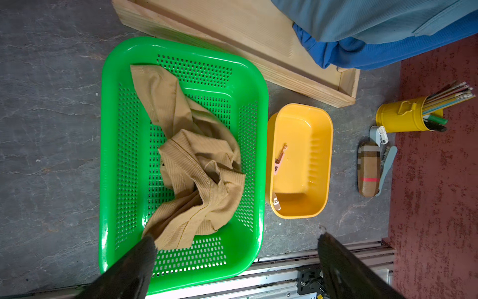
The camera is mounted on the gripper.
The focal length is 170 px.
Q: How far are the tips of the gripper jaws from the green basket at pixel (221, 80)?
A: 31.5cm
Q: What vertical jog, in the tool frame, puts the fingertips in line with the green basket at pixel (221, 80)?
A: 4.8cm up
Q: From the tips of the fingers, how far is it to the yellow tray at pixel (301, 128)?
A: 41.8cm
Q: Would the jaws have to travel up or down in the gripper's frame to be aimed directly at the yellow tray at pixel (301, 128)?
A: down
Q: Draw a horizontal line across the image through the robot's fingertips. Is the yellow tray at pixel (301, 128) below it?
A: no
